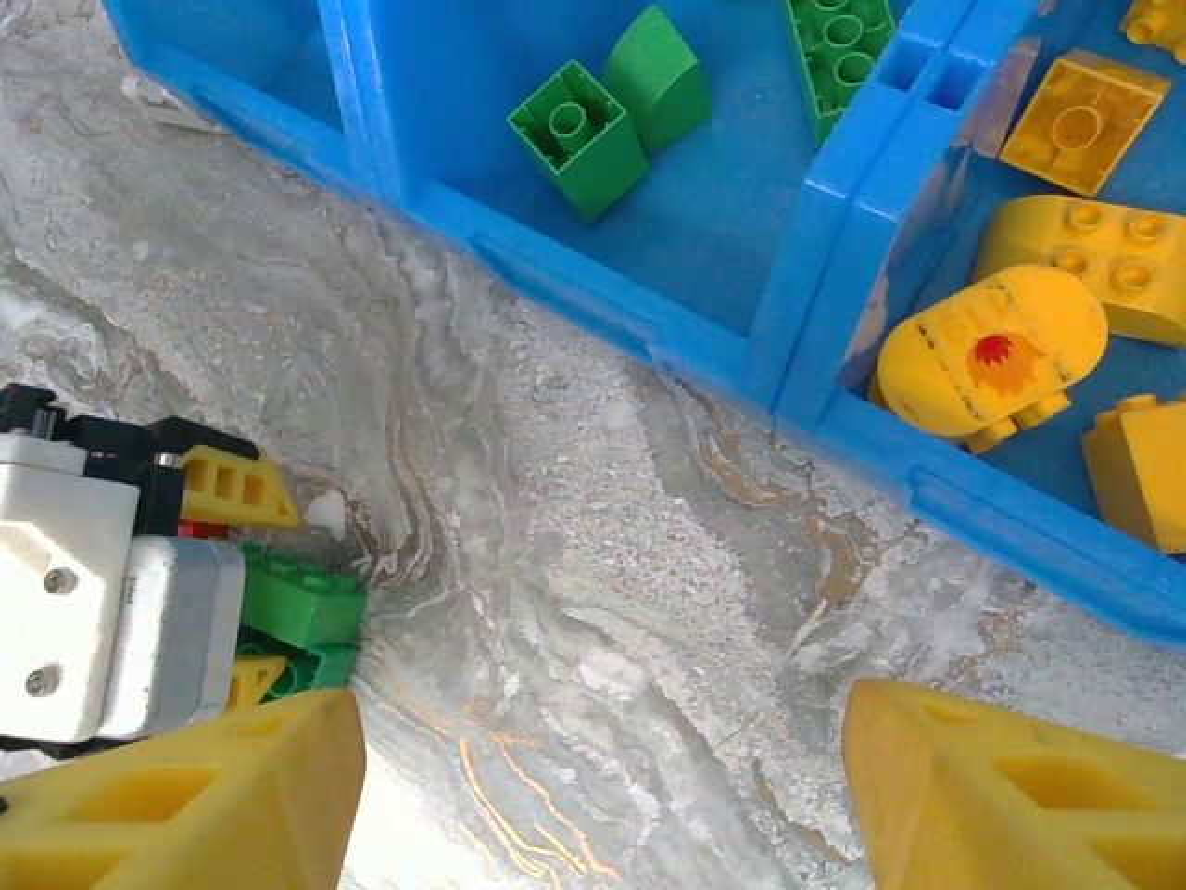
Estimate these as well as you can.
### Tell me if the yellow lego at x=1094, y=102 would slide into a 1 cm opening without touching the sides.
No

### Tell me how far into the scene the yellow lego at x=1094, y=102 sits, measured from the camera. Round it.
0.22 m

